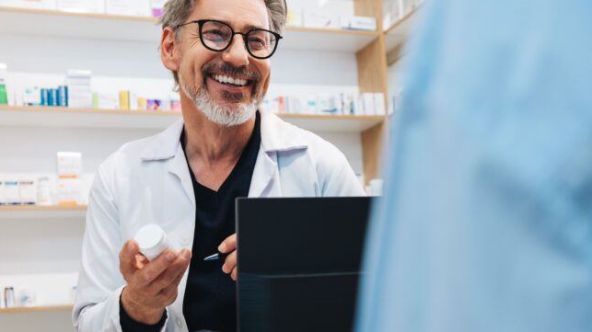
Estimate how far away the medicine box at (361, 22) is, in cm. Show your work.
Edge pixels: (347, 22), (376, 24)
Physical size ≈ 16.0 cm
Apparent size = √((376 − 347)² + (24 − 22)²) = 29 px
Focal length ≈ 760 px
Distance = focal length × physical size / apparent size = 760 × 16.0 / 29 = 419.3 cm
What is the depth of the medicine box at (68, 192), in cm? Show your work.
Edge pixels: (68, 176), (68, 206)
Physical size ≈ 14.2 cm
Apparent size = 206 − 176 = 30 px
Distance = focal length × physical size / apparent size = 760 × 14.2 / 30 = 359.7 cm
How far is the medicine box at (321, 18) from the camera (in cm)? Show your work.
Edge pixels: (303, 18), (340, 20)
Physical size ≈ 20.0 cm
Apparent size = √((340 − 303)² + (20 − 18)²) = 37 px
Distance = focal length × physical size / apparent size = 760 × 20.0 / 37 = 410.8 cm
